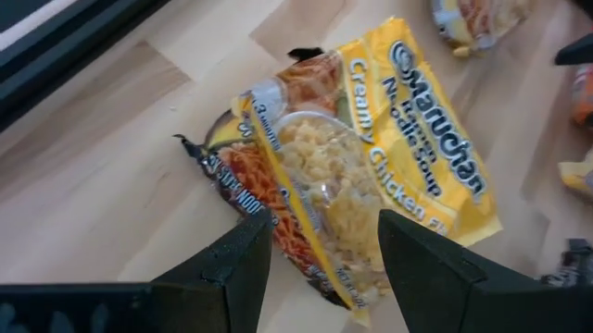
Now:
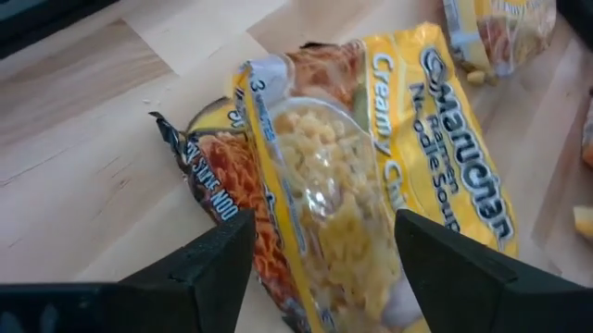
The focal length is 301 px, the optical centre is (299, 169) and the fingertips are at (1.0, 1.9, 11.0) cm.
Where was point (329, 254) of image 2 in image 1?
[337, 228]
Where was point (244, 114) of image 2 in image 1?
[252, 129]
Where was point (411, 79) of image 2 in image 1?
[383, 74]
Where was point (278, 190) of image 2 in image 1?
[290, 186]
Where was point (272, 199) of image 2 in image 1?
[286, 193]
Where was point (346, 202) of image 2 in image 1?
[344, 187]
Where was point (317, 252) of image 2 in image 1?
[327, 228]
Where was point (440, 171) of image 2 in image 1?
[419, 146]
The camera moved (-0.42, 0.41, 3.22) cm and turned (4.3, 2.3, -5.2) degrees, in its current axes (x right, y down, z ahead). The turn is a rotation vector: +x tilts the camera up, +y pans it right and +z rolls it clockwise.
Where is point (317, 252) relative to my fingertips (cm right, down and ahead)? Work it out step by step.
Match in image 1: (327, 228)
Lens distortion: small
Without the rotation = (327, 228) rotated by (-4.3, -2.3, 5.2) degrees = (309, 253)
Shift in x = 309 - 317 = -8 px, too small to triangulate
Depth ≈ 10.2 cm
Right of the camera = (x - centre x) * depth / focal length = (317 - 299) * 10.2 / 301 = 0.6 cm
Down from the camera = (y - centre y) * depth / focal length = (252 - 169) * 10.2 / 301 = 2.8 cm
From the fingertips = (right, down, depth) - fingertips = (0.6, 2.8, 10.2) - (1.0, 1.9, 11.0) = (-0.4, 0.9, -0.8) cm
Would closing now pinch that exact spot? yes
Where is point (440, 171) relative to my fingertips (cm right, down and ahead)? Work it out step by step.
Match in image 1: (419, 146)
Lens distortion: small
Without the rotation = (419, 146) rotated by (-4.3, -2.3, 5.2) degrees = (406, 179)
Shift in x = 406 - 440 = -34 px
Pixels from centre = 406 - 299 = 107 px
Depth = (focal length * move right - pixels from centre * move ahead) / shift = (301 * (-0.42) - 107 * 3.22) / (-34) = (-126.42 - 344.54) / (-34) = -470.96 / (-34) = 13.9 cm
Right of the camera = (x - centre x) * depth / focal length = (440 - 299) * 13.9 / 301 = 6.5 cm
Down from the camera = (y - centre y) * depth / focal length = (171 - 169) * 13.9 / 301 = 0.1 cm
From the fingertips = (right, down, depth) - fingertips = (6.5, 0.1, 13.9) - (1.0, 1.9, 11.0) = (5.5, -1.8, 2.9) cm
Would closing now pinch that exact spot? no
